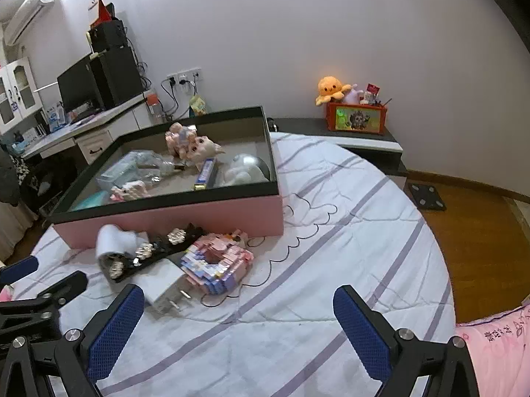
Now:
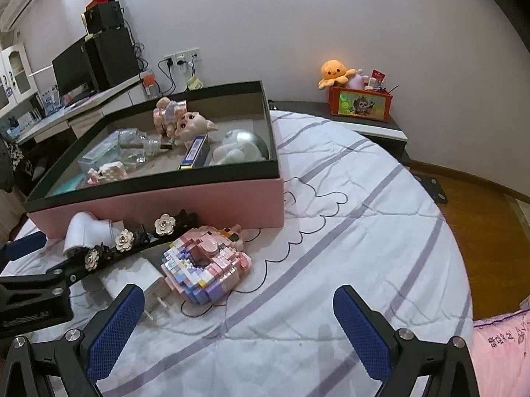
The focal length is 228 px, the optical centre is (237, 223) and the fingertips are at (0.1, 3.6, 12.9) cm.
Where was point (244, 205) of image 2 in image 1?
[250, 217]
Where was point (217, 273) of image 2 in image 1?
[229, 265]
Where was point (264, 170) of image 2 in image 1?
[267, 189]
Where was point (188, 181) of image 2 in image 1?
[203, 198]
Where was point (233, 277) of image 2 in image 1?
[241, 268]
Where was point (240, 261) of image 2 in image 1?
[245, 255]
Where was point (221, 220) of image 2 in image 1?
[229, 228]
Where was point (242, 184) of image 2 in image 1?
[249, 200]
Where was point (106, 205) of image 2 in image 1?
[130, 219]
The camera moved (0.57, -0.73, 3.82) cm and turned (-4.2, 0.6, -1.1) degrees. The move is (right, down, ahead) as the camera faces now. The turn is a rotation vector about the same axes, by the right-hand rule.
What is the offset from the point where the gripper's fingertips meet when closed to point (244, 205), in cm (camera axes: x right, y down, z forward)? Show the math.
In image 1: (250, 217)
Lens distortion: small
Without the rotation = (250, 217) rotated by (4.2, -0.6, 1.1) degrees = (248, 200)
Disparity in y = 200 - 205 = -5 px, too small to triangulate
Depth ≈ 16.0 cm
Right of the camera = (x - centre x) × depth / focal length = (244 - 237) × 16.0 / 228 = 0.5 cm
Down from the camera = (y - centre y) × depth / focal length = (205 - 223) × 16.0 / 228 = -1.3 cm
From the fingertips = (right, down, depth) - fingertips = (0.5, -1.3, 16.0) - (0.1, 3.6, 12.9) = (0.4, -4.9, 3.1) cm
Between the fingers? no
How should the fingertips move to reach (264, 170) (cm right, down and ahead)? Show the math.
In image 1: (267, 189)
Lens distortion: small
Without the rotation = (267, 189) rotated by (4.2, -0.6, 1.1) degrees = (266, 172)
Disparity in x = 266 - 264 = 2 px, too small to triangulate
Depth ≈ 14.1 cm
Right of the camera = (x - centre x) × depth / focal length = (264 - 237) × 14.1 / 228 = 1.7 cm
Down from the camera = (y - centre y) × depth / focal length = (170 - 223) × 14.1 / 228 = -3.3 cm
From the fingertips = (right, down, depth) - fingertips = (1.7, -3.3, 14.1) - (0.1, 3.6, 12.9) = (1.6, -6.9, 1.2) cm
Between the fingers? no
